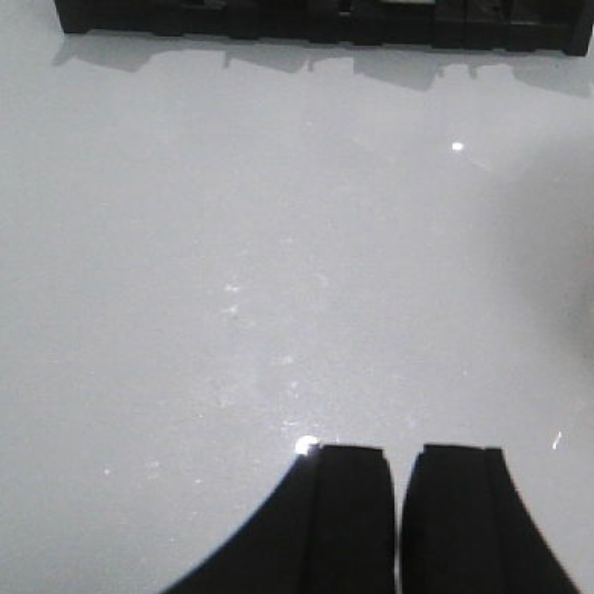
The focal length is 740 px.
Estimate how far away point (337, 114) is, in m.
0.53
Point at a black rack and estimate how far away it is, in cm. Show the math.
Position in the image: (434, 26)
Endpoints: (63, 28), (591, 28)
Apparent size = 591 - 63 = 528 px
Actual size ≈ 40.0 cm
Depth = focal length * actual size / apparent size = 740 * 40.0 / 528 = 56.1 cm
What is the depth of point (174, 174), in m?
0.47
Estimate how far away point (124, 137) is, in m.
0.49
